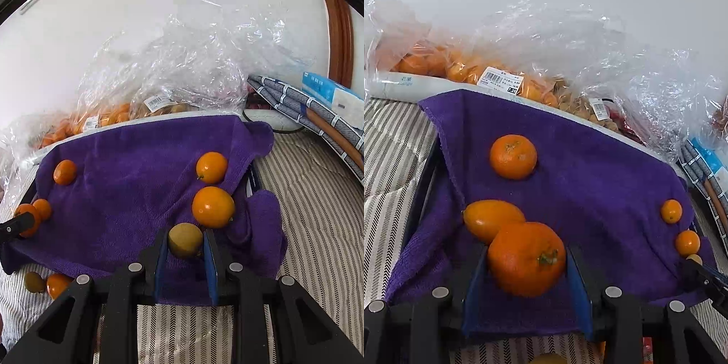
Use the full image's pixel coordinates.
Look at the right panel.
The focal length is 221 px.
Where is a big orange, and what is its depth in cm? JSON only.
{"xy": [526, 259], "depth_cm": 10.1}
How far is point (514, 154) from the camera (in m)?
0.18
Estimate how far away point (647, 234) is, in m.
0.21
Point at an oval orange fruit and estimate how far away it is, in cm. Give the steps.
Pixel: (490, 218)
Opposite edges: (468, 230), (511, 203)
Size in pixels = √((511 − 468)² + (230 − 203)²) = 51 px
Actual size ≈ 3.3 cm
Depth = focal length × actual size / size in pixels = 221 × 3.3 / 51 = 14.3 cm
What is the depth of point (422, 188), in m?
0.13
